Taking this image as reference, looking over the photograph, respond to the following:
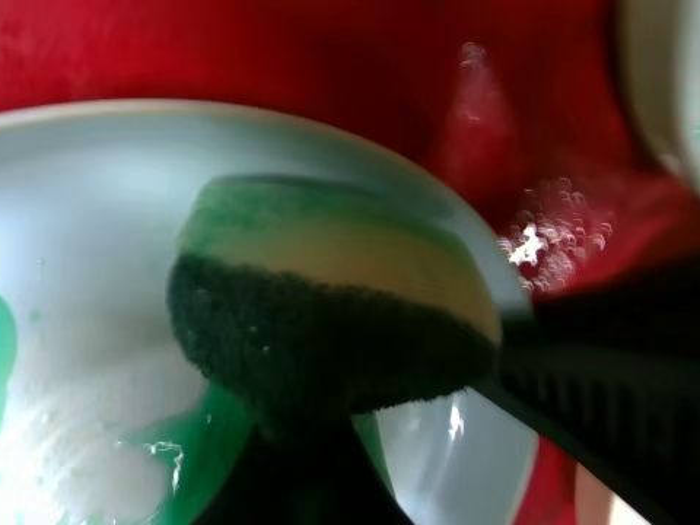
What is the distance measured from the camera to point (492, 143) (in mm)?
117

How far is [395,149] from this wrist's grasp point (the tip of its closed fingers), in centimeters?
6.3

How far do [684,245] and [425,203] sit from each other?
0.395 ft

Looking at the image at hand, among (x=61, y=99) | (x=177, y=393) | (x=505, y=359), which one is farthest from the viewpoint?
(x=505, y=359)

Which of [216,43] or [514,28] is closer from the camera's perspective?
[216,43]

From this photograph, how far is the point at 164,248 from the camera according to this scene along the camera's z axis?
0.080m

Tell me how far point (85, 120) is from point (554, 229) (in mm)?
121

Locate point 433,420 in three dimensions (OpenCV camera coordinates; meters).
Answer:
(0.023, 0.045, 0.136)

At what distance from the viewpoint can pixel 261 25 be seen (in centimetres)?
8.2

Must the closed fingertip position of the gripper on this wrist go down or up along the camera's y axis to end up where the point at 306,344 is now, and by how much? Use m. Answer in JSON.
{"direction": "up", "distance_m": 0.020}

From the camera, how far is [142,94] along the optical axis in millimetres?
77

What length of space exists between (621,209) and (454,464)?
0.092 m

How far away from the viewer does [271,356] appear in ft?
0.251

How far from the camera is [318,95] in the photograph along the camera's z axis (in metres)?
0.092

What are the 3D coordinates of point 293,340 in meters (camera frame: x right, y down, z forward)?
(-0.009, 0.013, 0.077)

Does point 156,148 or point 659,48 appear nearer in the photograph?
point 156,148

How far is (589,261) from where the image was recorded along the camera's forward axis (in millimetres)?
152

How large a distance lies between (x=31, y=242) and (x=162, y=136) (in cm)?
2.7

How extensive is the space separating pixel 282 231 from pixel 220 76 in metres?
0.030

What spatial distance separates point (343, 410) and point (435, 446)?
70 mm

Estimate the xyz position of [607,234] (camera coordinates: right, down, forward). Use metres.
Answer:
(0.078, -0.009, 0.151)

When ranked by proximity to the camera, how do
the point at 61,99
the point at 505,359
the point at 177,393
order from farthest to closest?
1. the point at 505,359
2. the point at 177,393
3. the point at 61,99

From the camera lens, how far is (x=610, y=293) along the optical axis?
11.0cm

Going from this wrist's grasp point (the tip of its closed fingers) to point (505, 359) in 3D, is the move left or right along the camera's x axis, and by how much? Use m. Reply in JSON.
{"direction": "right", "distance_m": 0.046}

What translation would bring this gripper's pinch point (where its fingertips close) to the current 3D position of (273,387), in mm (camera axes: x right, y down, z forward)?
(-3, -14, -18)

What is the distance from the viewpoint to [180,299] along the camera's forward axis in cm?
8.0

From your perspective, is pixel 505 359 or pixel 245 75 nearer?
pixel 245 75
